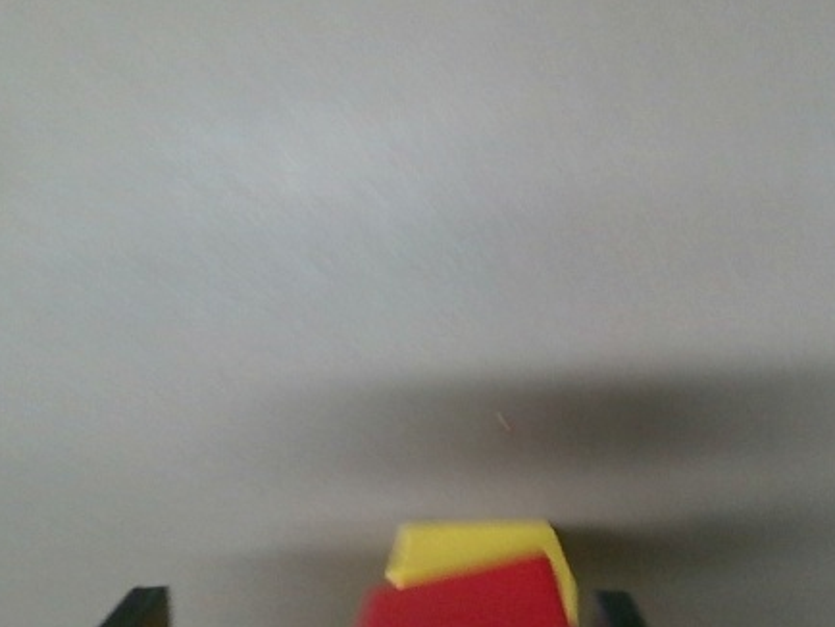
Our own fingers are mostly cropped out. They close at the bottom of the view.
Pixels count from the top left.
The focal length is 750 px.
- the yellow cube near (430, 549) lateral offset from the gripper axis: Right 1 cm.
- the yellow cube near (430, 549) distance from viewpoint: 23 cm.
